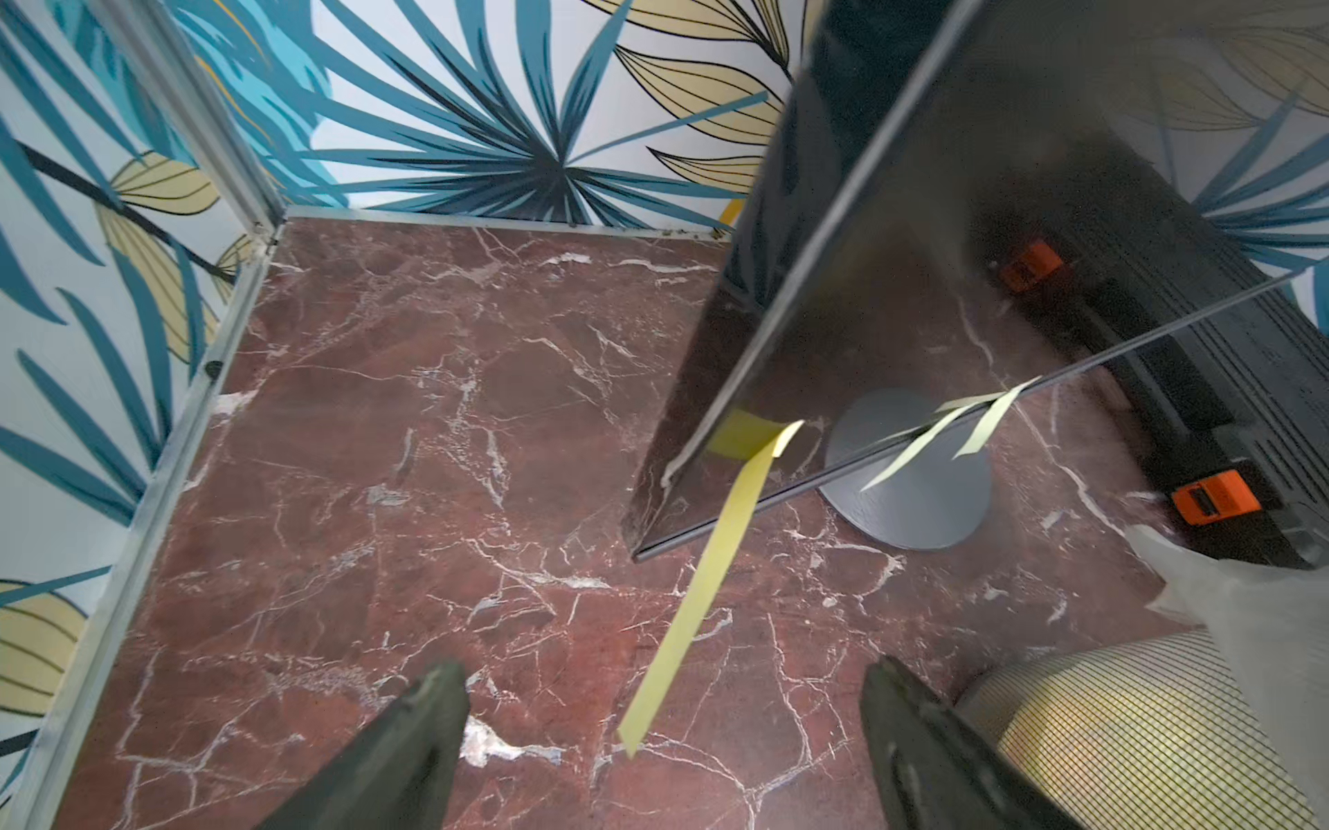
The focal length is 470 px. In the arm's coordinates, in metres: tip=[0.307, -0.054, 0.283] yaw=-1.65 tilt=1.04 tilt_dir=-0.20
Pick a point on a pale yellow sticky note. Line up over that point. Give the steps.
Pale yellow sticky note: pixel (736, 514)
Going straight down, the gripper lands at: (586, 709)
Offset right in the picture ≈ 0.015 m
Offset up in the picture ≈ 0.030 m
Picture right, in the arm's axes = (cos(yaw), sin(yaw)) = (cos(-1.65), sin(-1.65)) = (-0.079, -0.997)
Picture up, in the arm's axes = (-sin(yaw), cos(yaw)) = (0.997, -0.079)
Move = offset right * picture right + offset up * picture up = 0.015 * (-0.079, -0.997) + 0.030 * (0.997, -0.079) = (0.029, -0.017) m
Goal = tip + move = (0.307, -0.054) + (0.029, -0.017) = (0.336, -0.071) m
Distance to move = sqrt(0.029^2 + (-0.017)^2) = 0.034 m
Lined up before moving (within 0.02 m)? 0.034 >= 0.02, so no
